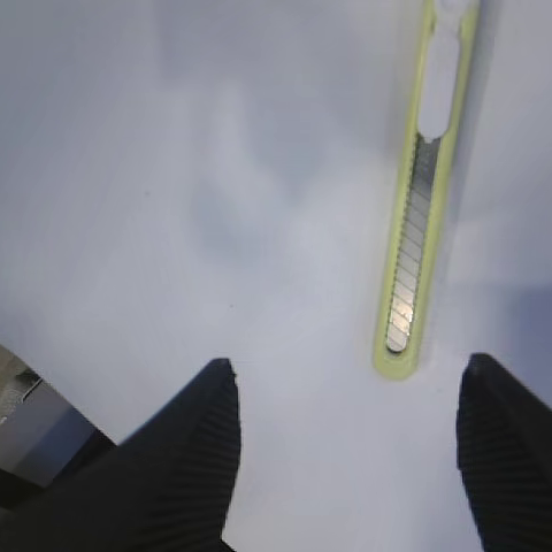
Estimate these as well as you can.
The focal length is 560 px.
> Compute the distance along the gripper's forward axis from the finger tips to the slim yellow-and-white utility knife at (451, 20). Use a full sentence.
For the fingertips to be even with the slim yellow-and-white utility knife at (451, 20), the arm must advance 6.3 cm.
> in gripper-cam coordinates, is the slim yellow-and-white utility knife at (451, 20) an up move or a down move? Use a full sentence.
To point right at the slim yellow-and-white utility knife at (451, 20), the image-frame shift for the gripper is up.
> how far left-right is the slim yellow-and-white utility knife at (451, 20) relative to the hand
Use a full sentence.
The off-center distance of the slim yellow-and-white utility knife at (451, 20) from the gripper centerline is 3.0 cm to the right.
